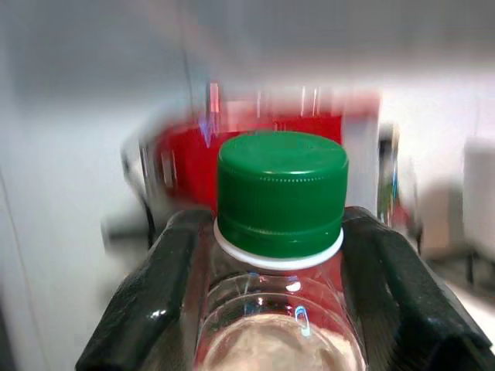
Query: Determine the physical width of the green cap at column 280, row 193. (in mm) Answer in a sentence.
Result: I'd put it at 29 mm.
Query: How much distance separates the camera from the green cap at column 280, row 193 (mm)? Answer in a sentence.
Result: That's 62 mm.
